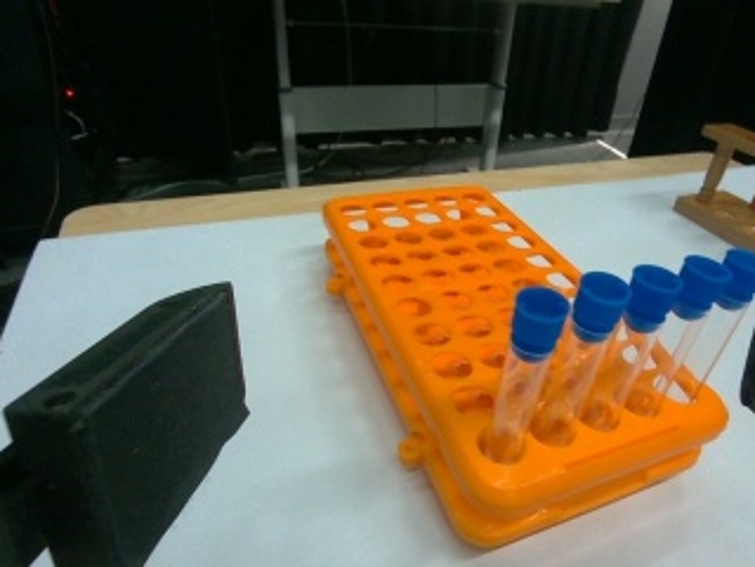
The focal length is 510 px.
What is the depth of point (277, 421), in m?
0.251
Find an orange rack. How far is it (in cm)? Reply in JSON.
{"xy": [435, 253], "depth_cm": 30.5}
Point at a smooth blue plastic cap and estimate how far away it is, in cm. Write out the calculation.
Pixel: (657, 284)
Endpoints: (640, 331), (661, 269)
Apparent size = √((661 - 640)² + (331 - 269)²) = 65 px
Physical size ≈ 2.2 cm
Distance = focal length · physical size / apparent size = 510 · 2.2 / 65 = 17.3 cm
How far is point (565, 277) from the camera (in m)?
0.307
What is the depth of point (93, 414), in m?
0.056
